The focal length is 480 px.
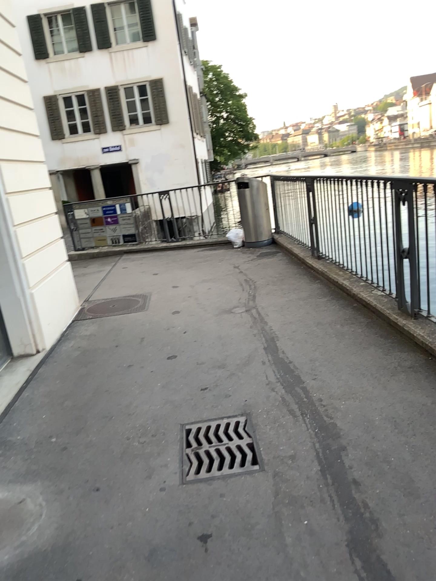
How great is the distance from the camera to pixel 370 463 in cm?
221

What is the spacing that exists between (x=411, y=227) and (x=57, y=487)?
273 centimetres

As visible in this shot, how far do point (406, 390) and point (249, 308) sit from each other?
216 cm

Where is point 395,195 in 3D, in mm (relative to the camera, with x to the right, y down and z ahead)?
(1251, -665, 3432)

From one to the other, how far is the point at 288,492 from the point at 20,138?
150 inches

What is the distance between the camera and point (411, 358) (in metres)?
3.16

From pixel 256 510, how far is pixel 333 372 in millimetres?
1325

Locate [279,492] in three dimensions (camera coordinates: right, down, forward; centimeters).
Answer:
(26, 89, 212)

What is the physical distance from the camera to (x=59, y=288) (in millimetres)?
4961

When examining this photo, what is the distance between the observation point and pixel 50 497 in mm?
2297

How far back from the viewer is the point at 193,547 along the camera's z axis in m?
1.88

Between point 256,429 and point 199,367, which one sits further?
point 199,367

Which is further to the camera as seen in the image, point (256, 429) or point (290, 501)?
point (256, 429)

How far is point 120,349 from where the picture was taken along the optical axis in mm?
4105

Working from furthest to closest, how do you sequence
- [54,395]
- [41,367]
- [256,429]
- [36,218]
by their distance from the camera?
1. [36,218]
2. [41,367]
3. [54,395]
4. [256,429]

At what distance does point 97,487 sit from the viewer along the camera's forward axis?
7.60 feet

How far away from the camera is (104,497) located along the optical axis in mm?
2248

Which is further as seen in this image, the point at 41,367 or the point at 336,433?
the point at 41,367

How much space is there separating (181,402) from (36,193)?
9.23 feet

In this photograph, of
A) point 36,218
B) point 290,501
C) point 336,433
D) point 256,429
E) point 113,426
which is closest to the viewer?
point 290,501

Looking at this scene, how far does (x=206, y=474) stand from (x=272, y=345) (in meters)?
1.62

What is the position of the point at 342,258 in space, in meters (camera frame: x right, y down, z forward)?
(1.27, -0.31, 4.97)

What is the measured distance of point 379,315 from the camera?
4.01m
